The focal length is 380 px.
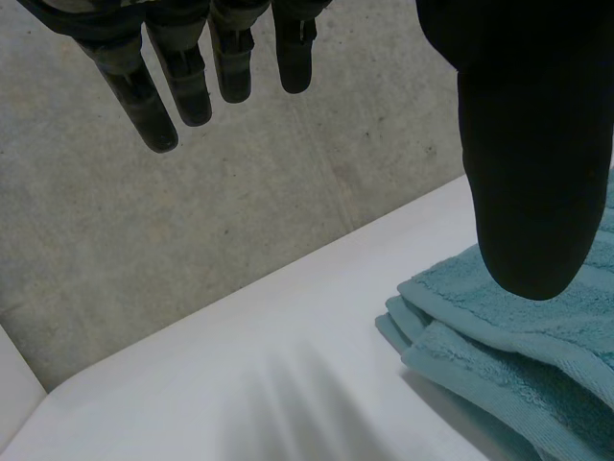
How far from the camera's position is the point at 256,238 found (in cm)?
66.1

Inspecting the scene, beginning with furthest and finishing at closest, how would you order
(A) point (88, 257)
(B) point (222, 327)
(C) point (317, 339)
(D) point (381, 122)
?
(D) point (381, 122), (A) point (88, 257), (B) point (222, 327), (C) point (317, 339)

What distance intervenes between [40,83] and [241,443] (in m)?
0.577

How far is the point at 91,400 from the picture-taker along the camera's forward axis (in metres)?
0.468

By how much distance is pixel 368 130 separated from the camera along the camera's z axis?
0.700m

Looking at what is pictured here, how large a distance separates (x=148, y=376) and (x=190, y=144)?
35.7 cm

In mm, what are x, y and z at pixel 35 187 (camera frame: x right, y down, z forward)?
(-409, -69, 561)

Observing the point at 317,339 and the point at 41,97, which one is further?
the point at 41,97

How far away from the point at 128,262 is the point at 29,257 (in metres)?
0.139

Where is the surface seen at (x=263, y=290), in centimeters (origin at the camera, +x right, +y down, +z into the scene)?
(-7.1, 9.0, 60.1)

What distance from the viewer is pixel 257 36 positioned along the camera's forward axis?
0.628m

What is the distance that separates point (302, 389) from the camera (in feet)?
1.031

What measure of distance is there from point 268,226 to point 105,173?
0.272 m

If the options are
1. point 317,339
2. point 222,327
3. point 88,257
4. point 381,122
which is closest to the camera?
point 317,339

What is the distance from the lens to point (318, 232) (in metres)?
0.692

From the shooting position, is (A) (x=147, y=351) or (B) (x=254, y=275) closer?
(A) (x=147, y=351)

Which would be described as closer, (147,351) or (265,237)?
(147,351)

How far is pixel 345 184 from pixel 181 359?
0.406m

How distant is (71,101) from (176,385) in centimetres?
44.9

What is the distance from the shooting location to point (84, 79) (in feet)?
1.850

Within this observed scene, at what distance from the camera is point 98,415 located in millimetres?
419

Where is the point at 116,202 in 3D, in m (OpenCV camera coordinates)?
(-0.303, -0.050, 0.593)

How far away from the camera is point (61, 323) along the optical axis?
1.930ft
